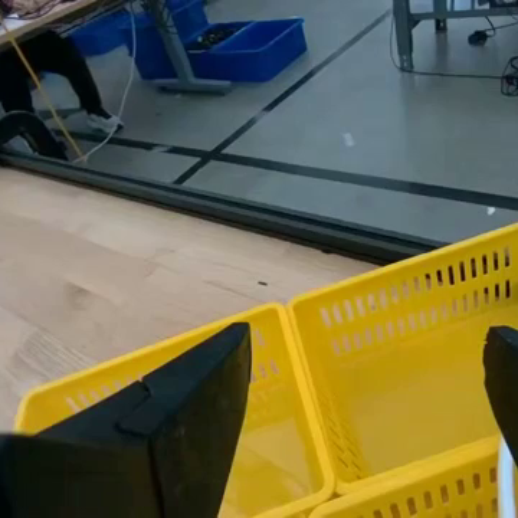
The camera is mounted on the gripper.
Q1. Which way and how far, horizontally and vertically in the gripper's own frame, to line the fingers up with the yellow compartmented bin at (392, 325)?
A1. Right 3.4 centimeters / down 8.3 centimeters

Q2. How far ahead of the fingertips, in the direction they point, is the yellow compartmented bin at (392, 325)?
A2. 15.9 centimeters

